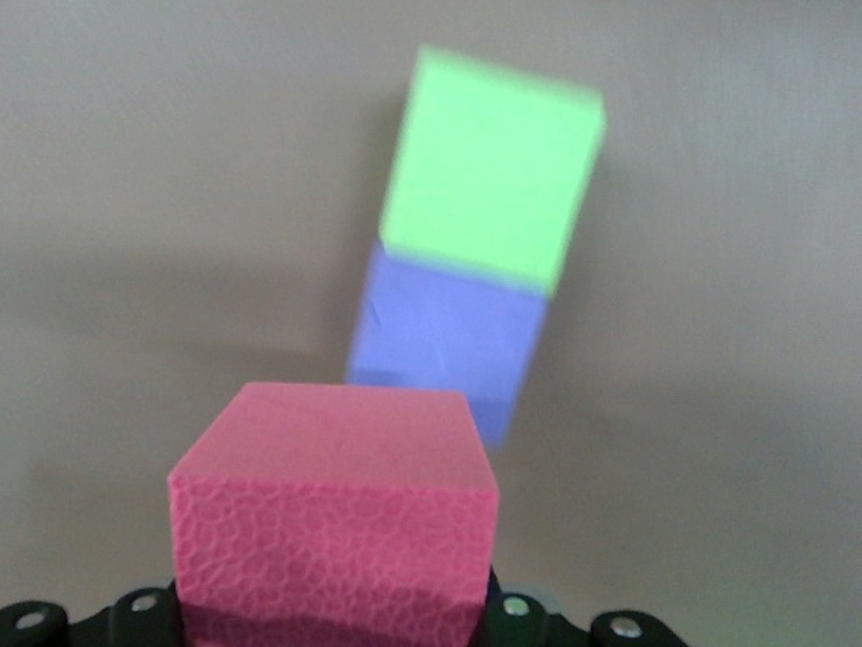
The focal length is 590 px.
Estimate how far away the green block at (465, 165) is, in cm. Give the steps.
Physical size ≈ 6.3 cm
Edges: (398, 148), (582, 196)
Size in the image = √((582 − 398)² + (196 − 148)²) = 190 px
Distance from the camera = focal length × physical size ÷ size in the image = 590 × 6.3 ÷ 190 = 19.6 cm
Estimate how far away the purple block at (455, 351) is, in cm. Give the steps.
Physical size ≈ 6.2 cm
Edges: (359, 321), (525, 373)
Size in the image = √((525 − 359)² + (373 − 321)²) = 174 px
Distance from the camera = focal length × physical size ÷ size in the image = 590 × 6.2 ÷ 174 = 21.0 cm
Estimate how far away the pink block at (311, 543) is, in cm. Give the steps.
Physical size ≈ 5.8 cm
Edges: (174, 543), (492, 543)
Size in the image = 492 − 174 = 318 px
Distance from the camera = focal length × physical size ÷ size in the image = 590 × 5.8 ÷ 318 = 10.8 cm
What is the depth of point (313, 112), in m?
0.237
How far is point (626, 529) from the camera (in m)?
0.283
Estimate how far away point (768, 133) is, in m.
0.231
